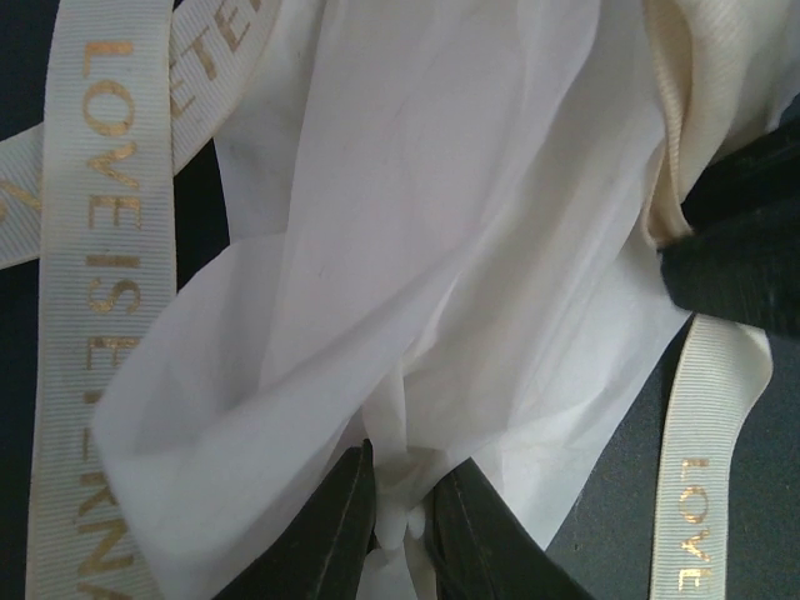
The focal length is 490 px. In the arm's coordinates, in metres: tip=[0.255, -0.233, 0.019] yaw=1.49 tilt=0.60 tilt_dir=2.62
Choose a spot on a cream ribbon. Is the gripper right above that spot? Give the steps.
Cream ribbon: pixel (218, 36)
Spot straight below the gripper: (404, 473)
Gap right in the image ≈ -0.037 m
Gap up in the image ≈ 0.084 m
Image right, in the arm's axes = (cos(yaw), sin(yaw)) = (cos(1.49), sin(1.49)) = (0.081, 0.997)
Image up, in the arm's axes = (-sin(yaw), cos(yaw)) = (-0.997, 0.081)
Move = gap right * image right + gap up * image up = -0.037 * (0.081, 0.997) + 0.084 * (-0.997, 0.081) = (-0.087, -0.030) m
Goal = tip + move = (0.255, -0.233) + (-0.087, -0.030) = (0.168, -0.263) m
Distance to move = sqrt((-0.087)^2 + (-0.030)^2) = 0.092 m
Lined up (within 0.02 m)? 0.092 >= 0.02, so no
